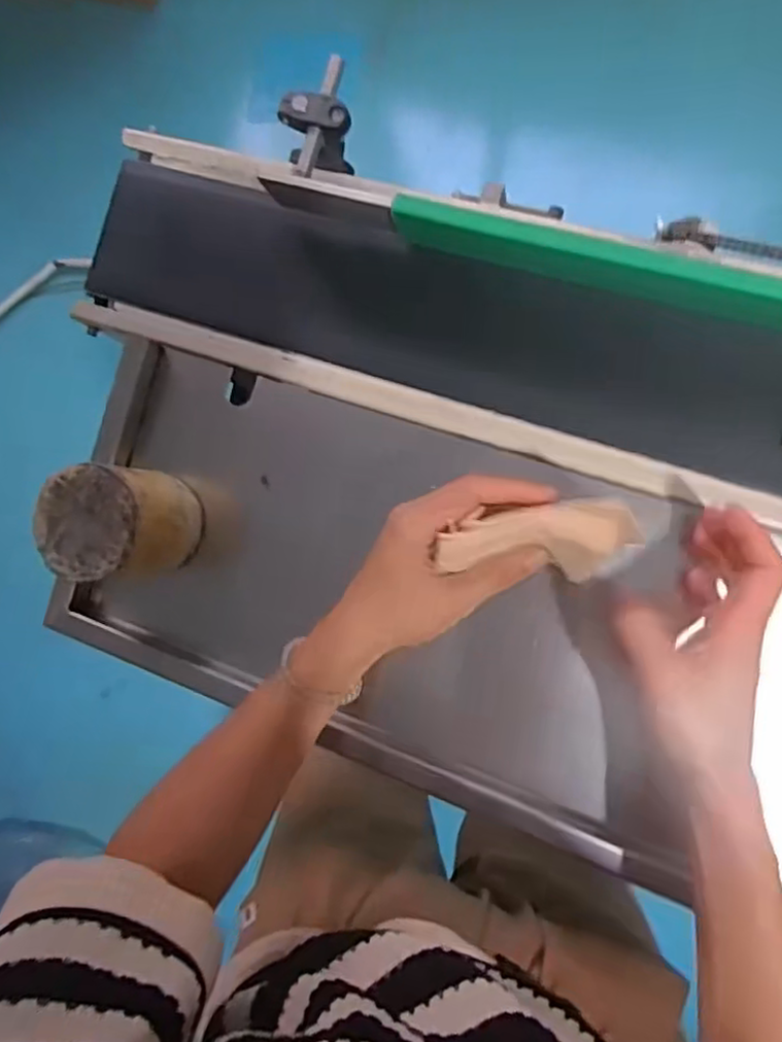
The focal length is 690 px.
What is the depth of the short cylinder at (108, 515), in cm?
50.2
